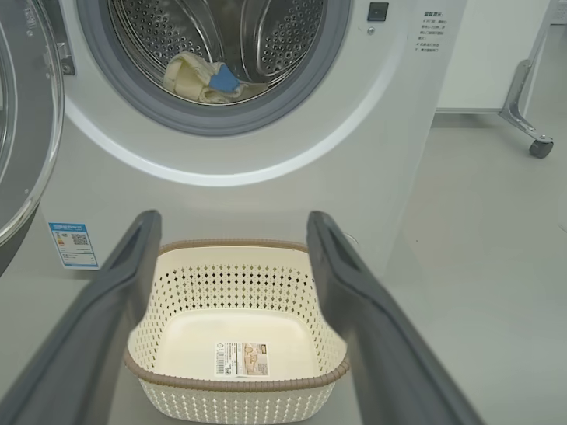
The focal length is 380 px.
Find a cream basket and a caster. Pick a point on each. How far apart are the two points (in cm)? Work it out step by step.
Cream basket: pixel (232, 289), depth: about 61.9 cm
Caster: pixel (540, 149), depth: about 105.3 cm
Gap across the image: about 90.7 cm
Depth gap = 105.3 - 61.9 = 43.4 cm
Straight-line distance = sqrt(gap across the image^2 + depth gap^2) = sqrt(90.7^2 + 43.4^2) = 100.5 cm
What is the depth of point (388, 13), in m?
0.44
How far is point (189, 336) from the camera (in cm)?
59.7
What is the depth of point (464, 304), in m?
0.64
